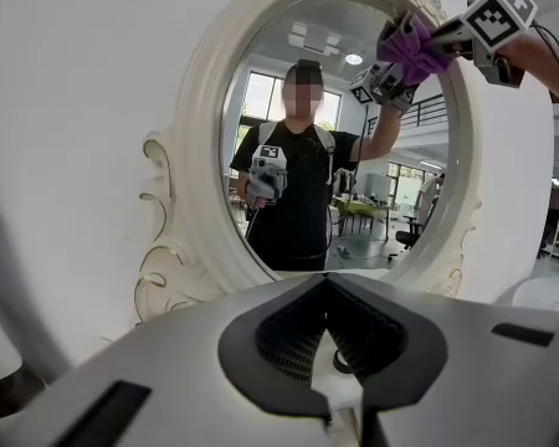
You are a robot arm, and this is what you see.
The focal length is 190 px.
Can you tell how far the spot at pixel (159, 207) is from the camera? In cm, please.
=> 22.1 centimetres.
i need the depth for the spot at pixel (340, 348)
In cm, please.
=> 10.2 centimetres.
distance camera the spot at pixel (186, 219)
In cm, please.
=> 22.4 centimetres.
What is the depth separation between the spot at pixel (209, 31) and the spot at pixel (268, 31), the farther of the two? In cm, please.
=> 4.4 centimetres.
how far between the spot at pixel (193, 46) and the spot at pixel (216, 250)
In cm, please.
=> 24.8 centimetres.
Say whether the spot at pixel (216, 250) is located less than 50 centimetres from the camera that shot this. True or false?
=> True.
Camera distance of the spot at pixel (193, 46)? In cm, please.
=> 16.1 centimetres.
